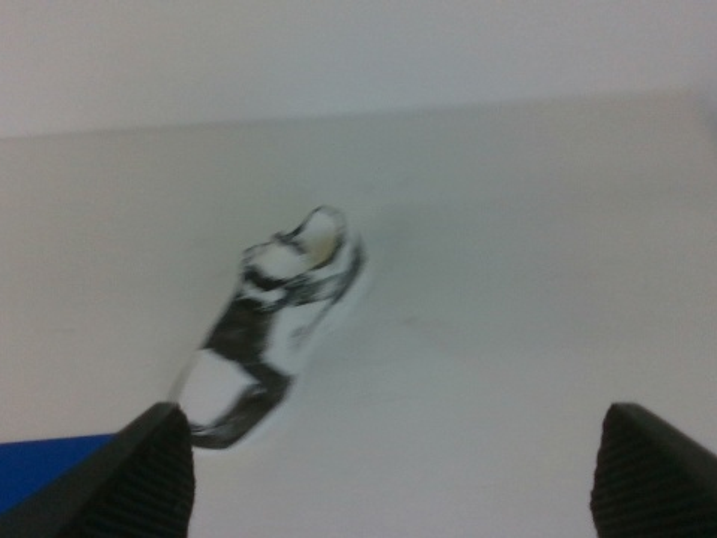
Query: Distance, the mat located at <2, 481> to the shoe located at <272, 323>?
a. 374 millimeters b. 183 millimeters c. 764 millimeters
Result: b
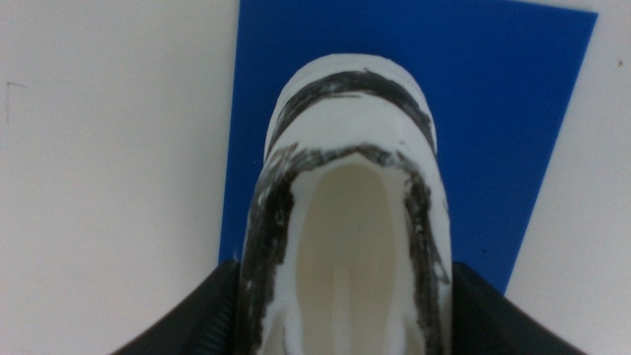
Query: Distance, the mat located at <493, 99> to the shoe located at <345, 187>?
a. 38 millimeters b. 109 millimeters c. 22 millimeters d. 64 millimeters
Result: d
